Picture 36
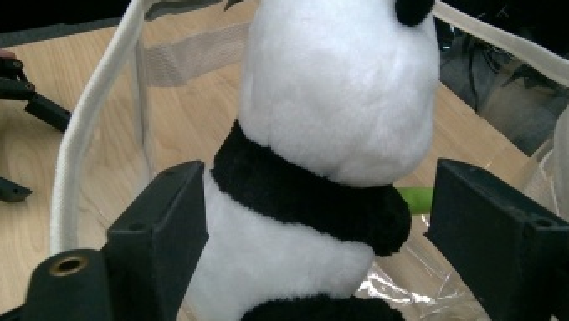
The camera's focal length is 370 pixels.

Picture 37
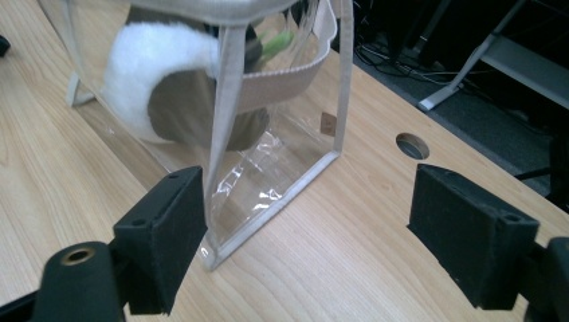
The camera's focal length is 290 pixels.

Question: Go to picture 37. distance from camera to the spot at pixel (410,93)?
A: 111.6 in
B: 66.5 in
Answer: B

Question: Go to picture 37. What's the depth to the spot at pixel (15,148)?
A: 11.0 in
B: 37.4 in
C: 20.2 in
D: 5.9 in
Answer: A

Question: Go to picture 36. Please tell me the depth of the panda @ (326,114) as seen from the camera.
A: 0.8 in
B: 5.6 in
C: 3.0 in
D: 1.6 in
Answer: B

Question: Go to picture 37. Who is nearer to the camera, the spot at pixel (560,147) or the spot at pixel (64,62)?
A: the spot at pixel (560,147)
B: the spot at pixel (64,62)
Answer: B

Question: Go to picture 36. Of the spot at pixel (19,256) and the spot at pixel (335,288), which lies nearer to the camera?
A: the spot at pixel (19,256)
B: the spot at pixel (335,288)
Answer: B

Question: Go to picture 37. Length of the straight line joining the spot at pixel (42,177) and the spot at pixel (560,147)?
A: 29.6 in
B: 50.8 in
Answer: B

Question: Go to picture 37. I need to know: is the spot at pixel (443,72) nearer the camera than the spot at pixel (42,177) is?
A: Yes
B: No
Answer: B

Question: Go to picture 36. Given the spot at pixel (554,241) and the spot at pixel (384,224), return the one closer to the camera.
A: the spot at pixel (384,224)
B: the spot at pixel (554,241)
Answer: B

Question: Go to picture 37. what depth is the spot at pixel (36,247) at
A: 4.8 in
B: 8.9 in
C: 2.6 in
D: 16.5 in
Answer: B

